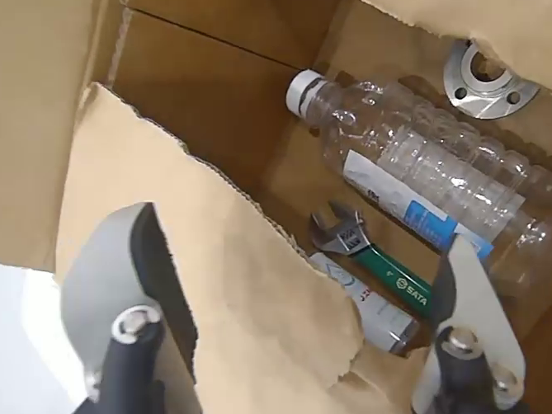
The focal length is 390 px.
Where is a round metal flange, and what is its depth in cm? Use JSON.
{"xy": [481, 87], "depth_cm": 22.1}
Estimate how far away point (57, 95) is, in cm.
17.4
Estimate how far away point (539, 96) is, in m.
0.217
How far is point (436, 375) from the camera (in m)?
0.085
